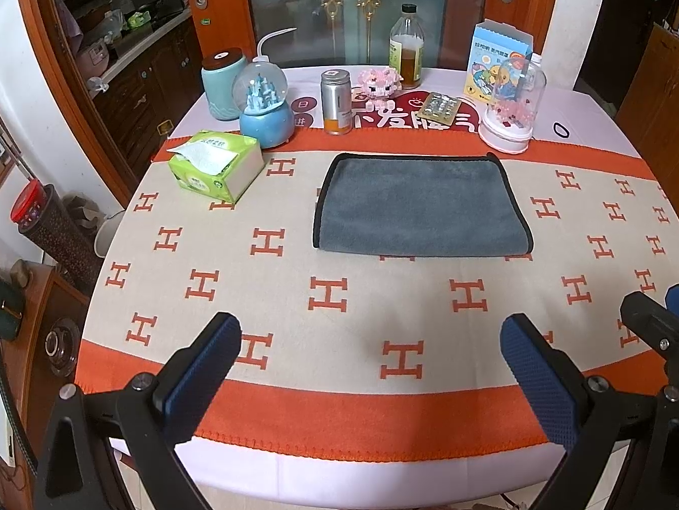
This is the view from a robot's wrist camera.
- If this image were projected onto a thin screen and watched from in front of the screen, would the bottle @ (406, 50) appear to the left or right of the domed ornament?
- Left
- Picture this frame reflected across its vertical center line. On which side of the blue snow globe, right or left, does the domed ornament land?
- Left
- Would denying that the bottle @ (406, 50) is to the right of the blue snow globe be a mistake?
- Yes
